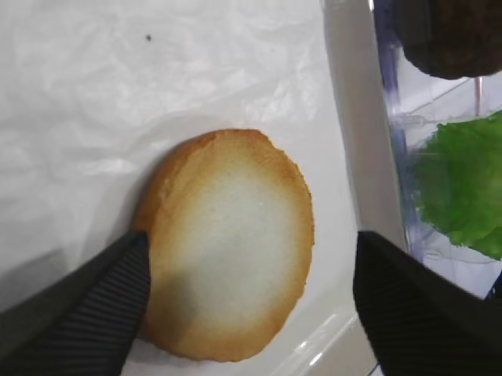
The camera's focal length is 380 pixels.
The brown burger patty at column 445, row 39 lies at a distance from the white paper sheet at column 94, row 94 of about 204 millimeters.
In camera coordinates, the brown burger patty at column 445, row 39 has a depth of 233 millimeters.
